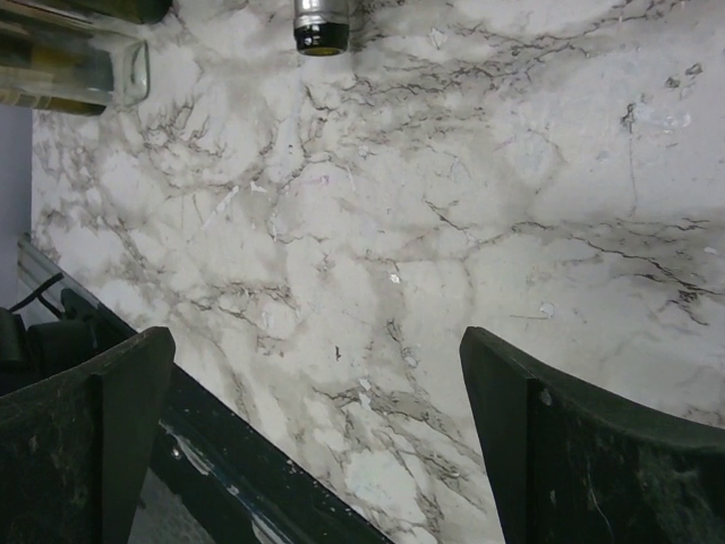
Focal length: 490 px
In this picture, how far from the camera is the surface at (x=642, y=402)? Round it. 20 centimeters
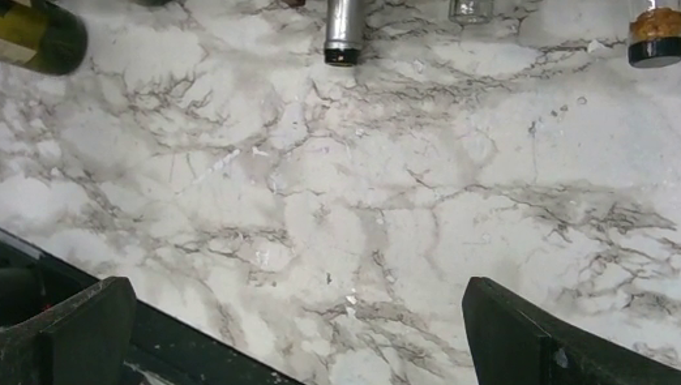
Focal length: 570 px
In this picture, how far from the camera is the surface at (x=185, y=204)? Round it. 54 centimeters
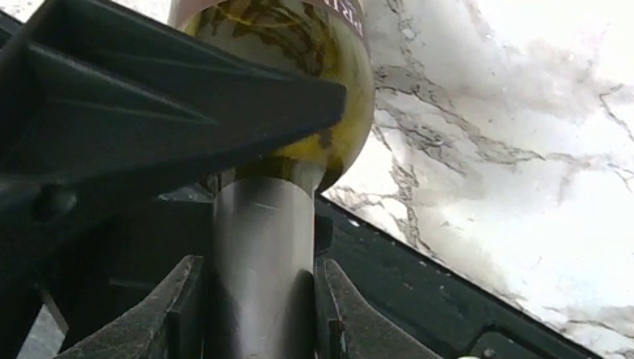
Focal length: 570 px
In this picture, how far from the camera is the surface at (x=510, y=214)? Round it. 31 centimeters
